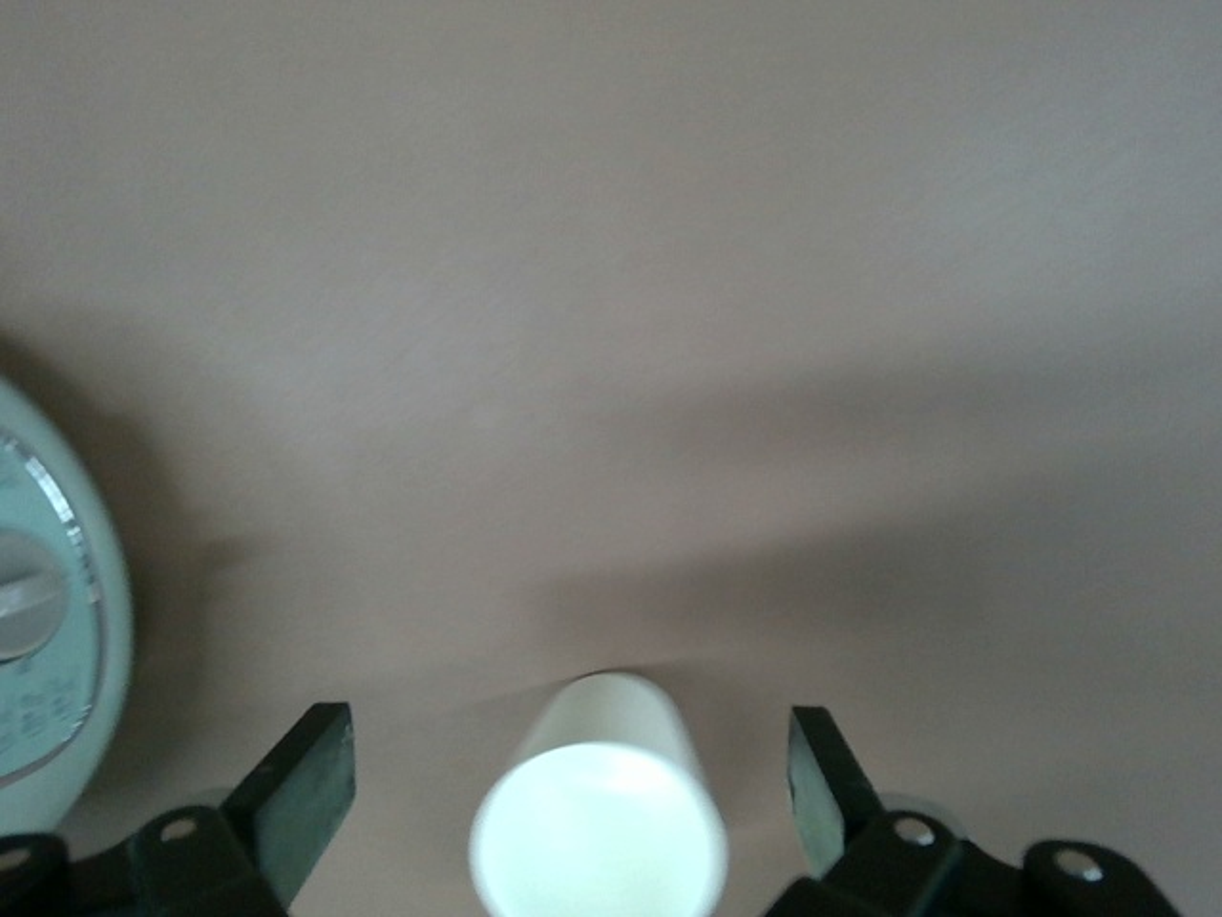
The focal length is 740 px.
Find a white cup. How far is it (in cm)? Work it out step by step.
Pixel: (598, 799)
Opposite edges: (487, 793), (709, 793)
Size in the image = 709 - 487 = 222 px
True size ~ 6.9 cm
Depth = focal length * true size / size in the image = 740 * 6.9 / 222 = 23.0 cm
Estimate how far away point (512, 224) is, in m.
0.291
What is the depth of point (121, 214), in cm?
29.7
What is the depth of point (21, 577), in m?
0.235
